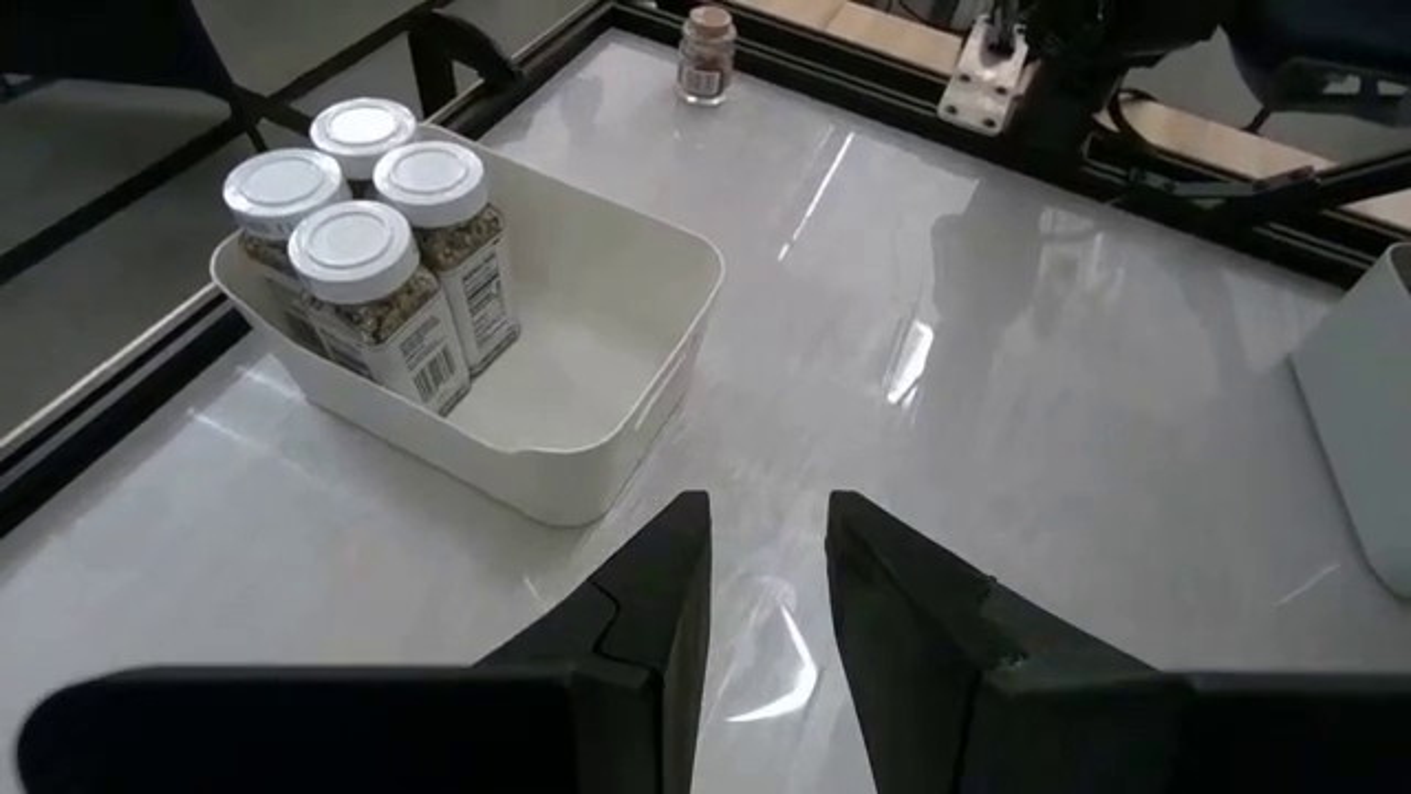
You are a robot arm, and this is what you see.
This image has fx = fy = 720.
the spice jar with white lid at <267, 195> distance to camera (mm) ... 273
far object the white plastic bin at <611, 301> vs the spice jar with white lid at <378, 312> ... white plastic bin
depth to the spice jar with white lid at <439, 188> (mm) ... 285
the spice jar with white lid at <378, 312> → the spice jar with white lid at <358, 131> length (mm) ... 86
